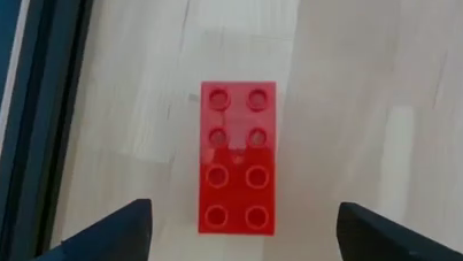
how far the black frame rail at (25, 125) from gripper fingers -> 114 mm.
